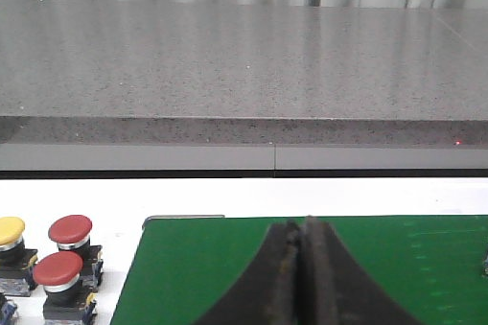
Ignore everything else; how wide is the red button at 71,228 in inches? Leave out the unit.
1.4
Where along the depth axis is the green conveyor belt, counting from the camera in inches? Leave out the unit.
16.9
